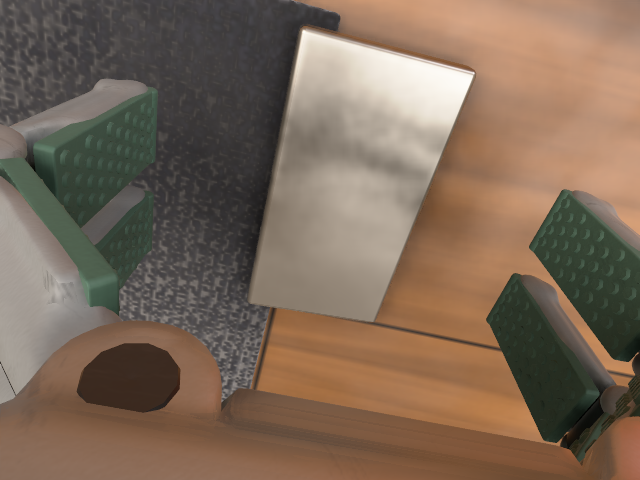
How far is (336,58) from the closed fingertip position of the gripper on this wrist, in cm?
4.7

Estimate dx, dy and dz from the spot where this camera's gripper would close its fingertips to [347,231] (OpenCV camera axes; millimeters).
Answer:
(3, 3, 29)

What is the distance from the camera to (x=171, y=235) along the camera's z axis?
0.169m

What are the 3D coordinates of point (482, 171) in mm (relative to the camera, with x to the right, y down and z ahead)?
(58, -24, 154)

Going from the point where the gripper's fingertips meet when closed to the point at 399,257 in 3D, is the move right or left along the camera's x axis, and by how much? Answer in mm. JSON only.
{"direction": "right", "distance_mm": 23}

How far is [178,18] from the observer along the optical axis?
12.9 centimetres

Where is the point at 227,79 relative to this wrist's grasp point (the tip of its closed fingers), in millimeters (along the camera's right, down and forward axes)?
(-37, -45, 9)

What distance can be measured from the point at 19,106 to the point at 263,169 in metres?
0.083

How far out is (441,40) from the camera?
0.132 metres

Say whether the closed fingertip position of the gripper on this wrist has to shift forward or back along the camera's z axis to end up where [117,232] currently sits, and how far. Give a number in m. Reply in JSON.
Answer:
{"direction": "back", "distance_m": 0.022}

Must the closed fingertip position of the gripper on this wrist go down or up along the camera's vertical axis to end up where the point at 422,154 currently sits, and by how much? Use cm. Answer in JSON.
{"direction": "up", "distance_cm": 2.2}

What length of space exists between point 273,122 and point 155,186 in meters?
0.051

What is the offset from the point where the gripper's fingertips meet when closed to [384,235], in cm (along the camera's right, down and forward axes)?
(1.6, 0.4, 3.0)

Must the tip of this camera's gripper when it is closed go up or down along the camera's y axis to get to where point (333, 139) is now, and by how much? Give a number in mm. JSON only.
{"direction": "up", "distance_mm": 26}

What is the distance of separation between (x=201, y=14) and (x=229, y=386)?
0.164m

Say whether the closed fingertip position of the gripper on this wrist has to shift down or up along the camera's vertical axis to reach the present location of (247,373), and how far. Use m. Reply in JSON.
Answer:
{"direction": "down", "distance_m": 0.070}

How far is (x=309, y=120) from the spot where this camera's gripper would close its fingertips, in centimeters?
3.4

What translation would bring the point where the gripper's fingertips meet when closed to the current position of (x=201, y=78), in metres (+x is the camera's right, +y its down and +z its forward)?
(-0.045, -0.045, 0.009)

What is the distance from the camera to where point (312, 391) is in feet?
0.717

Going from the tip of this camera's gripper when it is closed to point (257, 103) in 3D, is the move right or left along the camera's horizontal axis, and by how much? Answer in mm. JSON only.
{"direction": "left", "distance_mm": 28}
